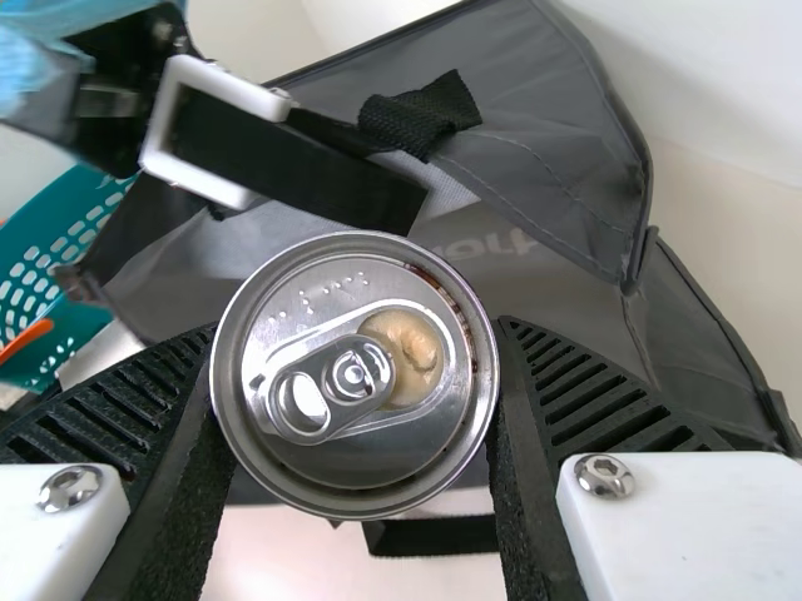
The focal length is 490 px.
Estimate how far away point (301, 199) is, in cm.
16.8
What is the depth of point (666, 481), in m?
0.063
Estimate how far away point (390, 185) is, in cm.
18.3
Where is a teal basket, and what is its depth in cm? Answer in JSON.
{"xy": [52, 232], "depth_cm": 68.0}
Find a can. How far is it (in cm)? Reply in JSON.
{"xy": [355, 368], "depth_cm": 9.0}
